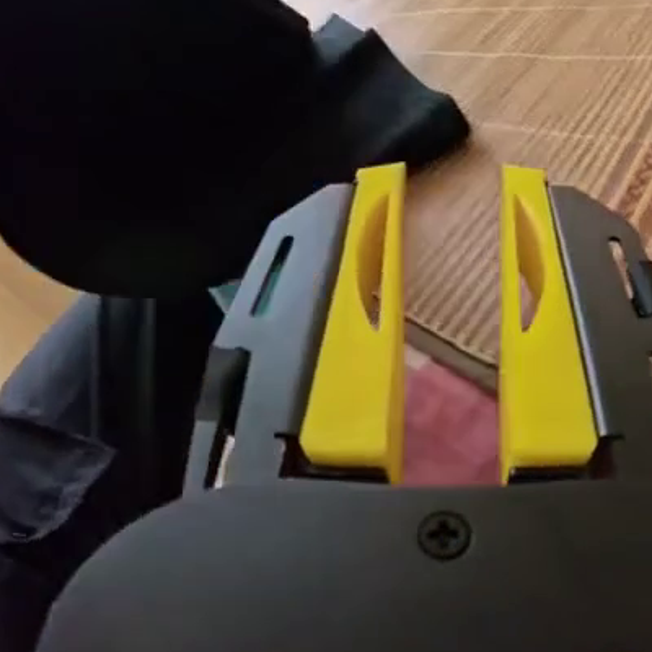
The range from the camera to pixel (571,401) is 0.07 m.
The photo places pixel (643,43) at a depth of 0.23 m.
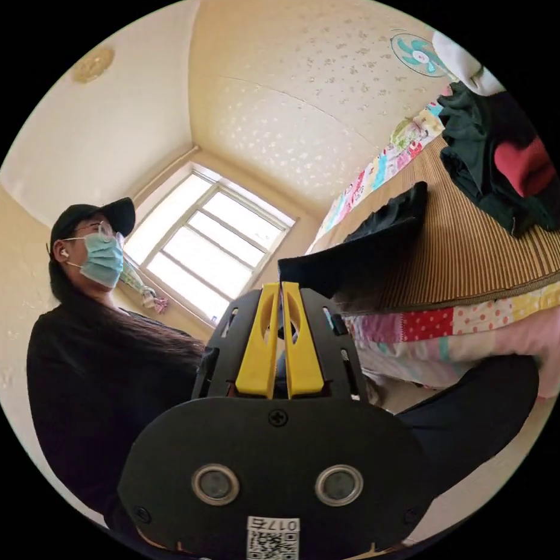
The range from the camera to pixel (255,252) is 2.42 m.
The photo places pixel (332,155) at a depth of 1.59 m.
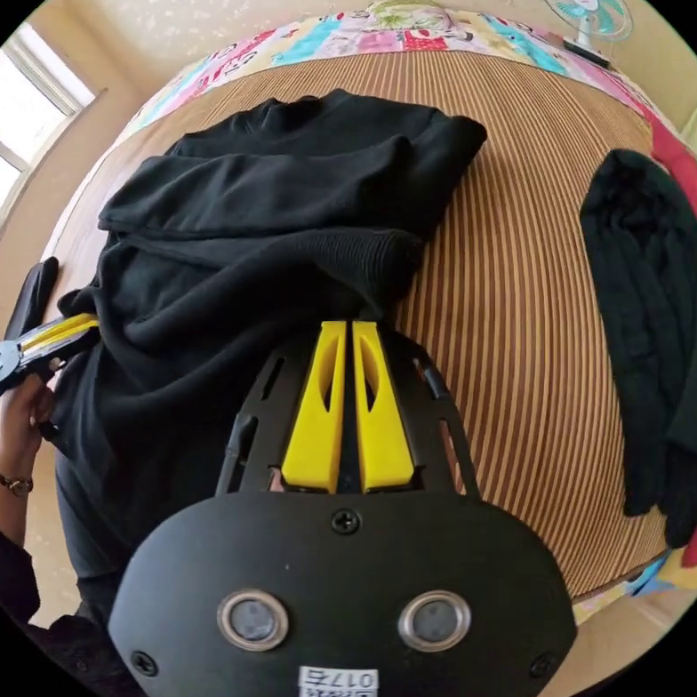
The range from the camera to pixel (476,375) is 0.17 m.
The photo places pixel (549,477) at a depth of 0.14 m.
